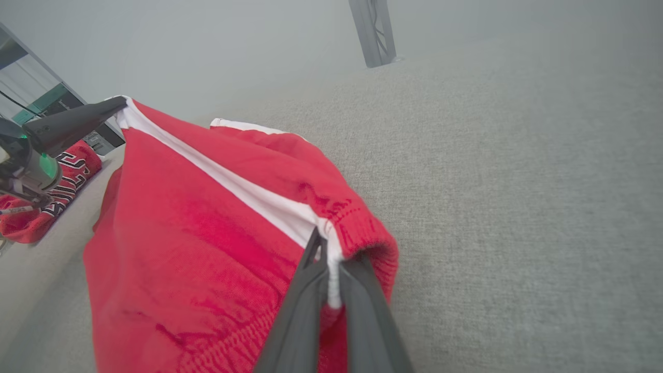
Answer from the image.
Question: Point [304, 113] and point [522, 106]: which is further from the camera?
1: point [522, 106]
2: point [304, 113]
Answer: 2

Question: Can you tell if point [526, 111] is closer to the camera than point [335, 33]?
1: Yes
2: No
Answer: 1

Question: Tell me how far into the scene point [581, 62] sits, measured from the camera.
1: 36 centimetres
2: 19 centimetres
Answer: 2

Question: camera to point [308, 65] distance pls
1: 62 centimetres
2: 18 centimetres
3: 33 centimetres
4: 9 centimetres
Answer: 1

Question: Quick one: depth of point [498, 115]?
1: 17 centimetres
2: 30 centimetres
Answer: 1

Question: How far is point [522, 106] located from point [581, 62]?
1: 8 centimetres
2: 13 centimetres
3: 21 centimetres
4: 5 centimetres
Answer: 1

